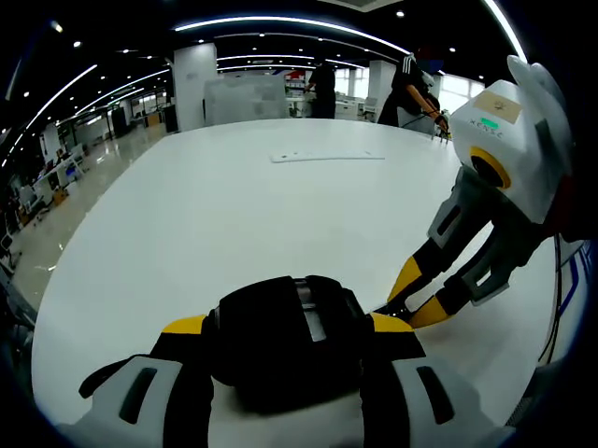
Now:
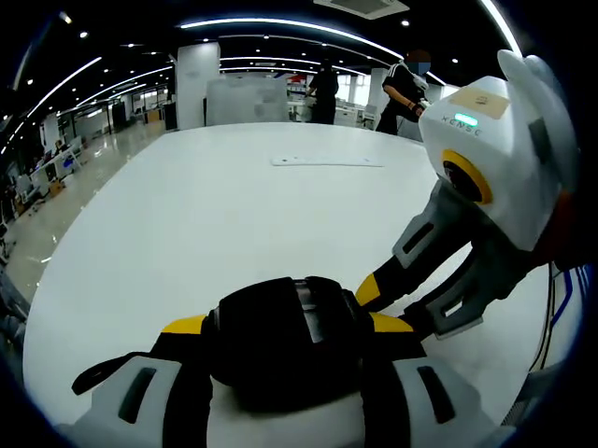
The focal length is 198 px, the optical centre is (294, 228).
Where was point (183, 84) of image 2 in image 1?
[181, 86]
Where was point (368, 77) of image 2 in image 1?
[367, 70]
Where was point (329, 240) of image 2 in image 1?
[333, 235]
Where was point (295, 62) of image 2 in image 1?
[293, 58]
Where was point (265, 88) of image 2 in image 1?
[264, 85]
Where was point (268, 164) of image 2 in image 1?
[269, 161]
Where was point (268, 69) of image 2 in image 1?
[266, 67]
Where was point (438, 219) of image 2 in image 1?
moved
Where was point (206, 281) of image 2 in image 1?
[208, 282]
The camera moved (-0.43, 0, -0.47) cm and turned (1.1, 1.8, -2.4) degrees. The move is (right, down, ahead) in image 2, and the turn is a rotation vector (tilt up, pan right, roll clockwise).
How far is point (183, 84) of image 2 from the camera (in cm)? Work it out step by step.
Match in image 1: (181, 86)
Lens distortion: too large to triangulate
Depth by eye ~ 276.9 cm
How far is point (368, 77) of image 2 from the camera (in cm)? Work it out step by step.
Match in image 1: (367, 70)
Lens distortion: too large to triangulate
Depth by eye ~ 462.2 cm
